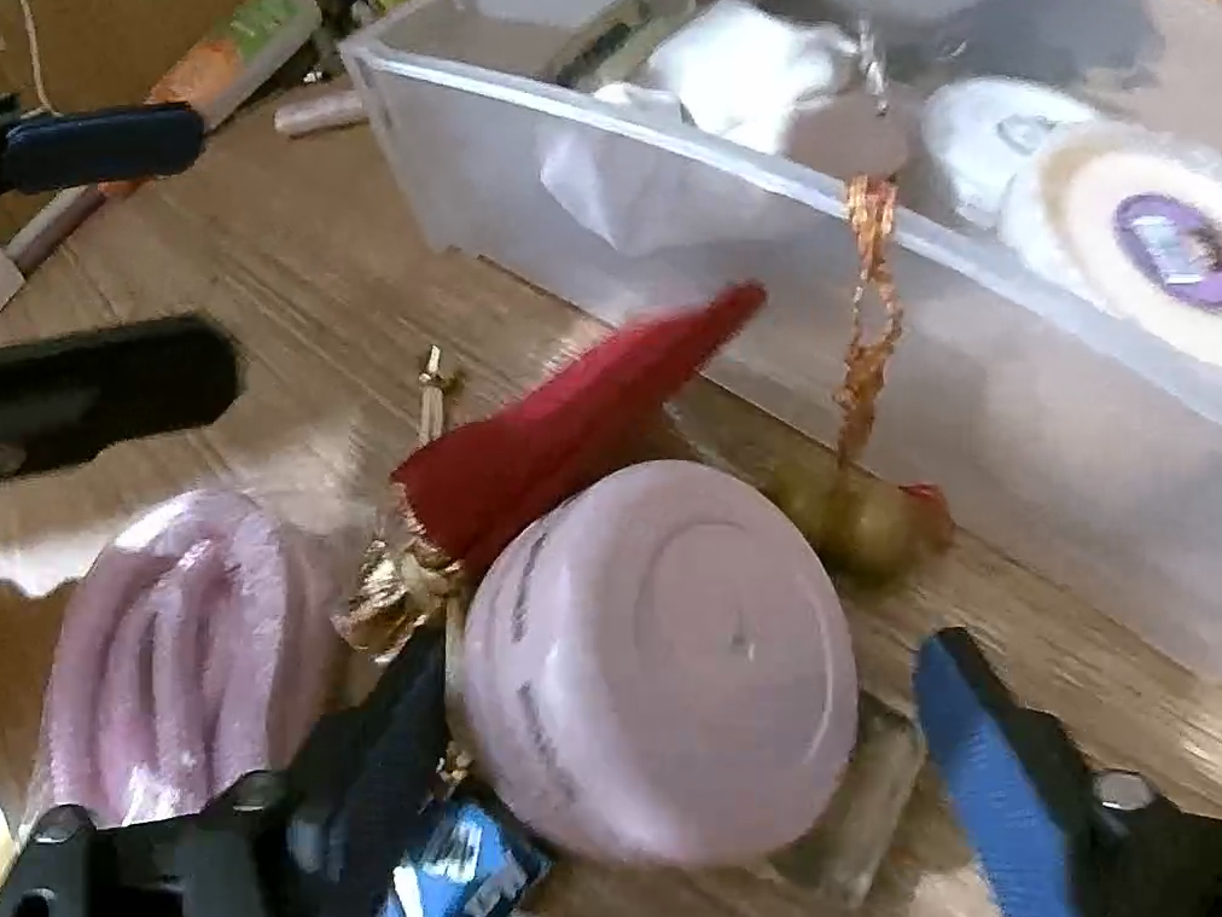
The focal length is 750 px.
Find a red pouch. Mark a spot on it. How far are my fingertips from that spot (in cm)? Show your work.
Where the fingertips would meet: pixel (692, 656), depth ≈ 12.9 cm
Red pouch: pixel (577, 423), depth ≈ 11.4 cm
Ahead = object depth − fingertip depth = 11.4 − 12.9 = -1.5 cm
Right of the fingertips ≈ -1.8 cm
Down from the fingertips ≈ -4.1 cm
Straight-line distance = √(ahead² + right² + down²) = √((-1.5)² + (-1.8)² + (-4.1)²) = 4.7 cm
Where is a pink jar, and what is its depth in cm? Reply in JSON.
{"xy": [662, 665], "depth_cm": 9.1}
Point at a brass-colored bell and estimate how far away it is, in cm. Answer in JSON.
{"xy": [855, 532], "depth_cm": 14.1}
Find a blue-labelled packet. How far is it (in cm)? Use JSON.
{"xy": [444, 894], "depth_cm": 11.4}
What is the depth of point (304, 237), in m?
0.237
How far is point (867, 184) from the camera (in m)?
0.102
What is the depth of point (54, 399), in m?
0.073
